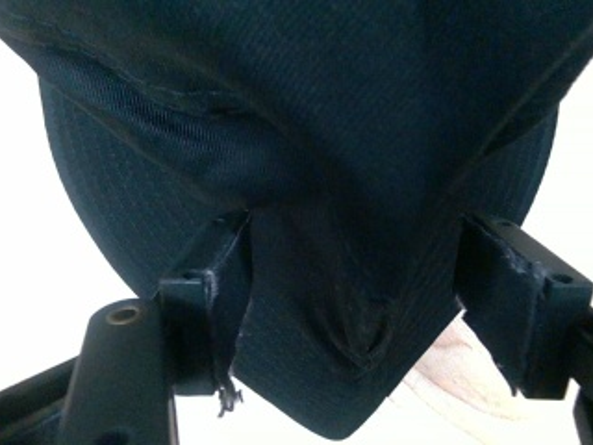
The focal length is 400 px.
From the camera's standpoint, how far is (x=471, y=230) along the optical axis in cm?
9.3

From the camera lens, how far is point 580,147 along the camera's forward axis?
0.204m

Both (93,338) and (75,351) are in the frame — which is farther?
(75,351)

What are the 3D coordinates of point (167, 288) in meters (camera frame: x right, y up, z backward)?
(-0.022, -0.011, -0.071)

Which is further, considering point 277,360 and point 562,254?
point 562,254

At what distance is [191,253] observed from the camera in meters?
0.081

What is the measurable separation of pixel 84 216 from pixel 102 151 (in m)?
0.032

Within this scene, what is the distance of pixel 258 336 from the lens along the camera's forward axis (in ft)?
0.563

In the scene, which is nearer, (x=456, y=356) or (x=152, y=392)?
(x=152, y=392)

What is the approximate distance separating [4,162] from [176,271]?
173mm

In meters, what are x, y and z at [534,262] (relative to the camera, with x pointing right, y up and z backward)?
(0.044, -0.007, -0.073)

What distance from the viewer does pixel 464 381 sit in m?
0.201

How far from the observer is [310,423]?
0.591ft

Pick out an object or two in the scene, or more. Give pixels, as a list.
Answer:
- hat (312, 112)

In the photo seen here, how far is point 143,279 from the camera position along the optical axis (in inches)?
7.39

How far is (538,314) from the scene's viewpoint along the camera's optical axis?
0.226 ft

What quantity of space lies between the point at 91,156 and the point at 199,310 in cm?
14.2

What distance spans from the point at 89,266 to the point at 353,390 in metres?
0.136
